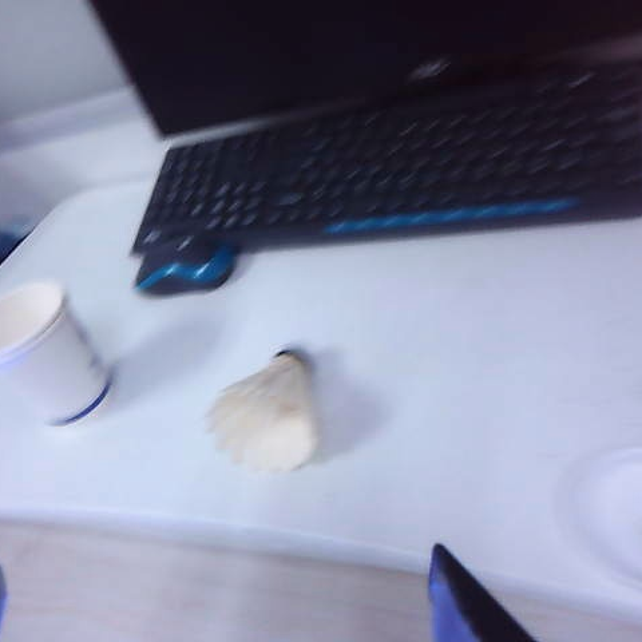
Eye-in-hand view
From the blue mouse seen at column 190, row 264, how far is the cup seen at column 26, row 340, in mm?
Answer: Just about 164 mm.
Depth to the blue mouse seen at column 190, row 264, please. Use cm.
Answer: The blue mouse seen at column 190, row 264 sits about 50 cm away.
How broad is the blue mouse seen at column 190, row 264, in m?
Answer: I'd say 0.04 m.
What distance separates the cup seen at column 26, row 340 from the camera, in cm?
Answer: 38 cm or so.
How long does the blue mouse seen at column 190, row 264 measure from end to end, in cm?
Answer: 9 cm or so.
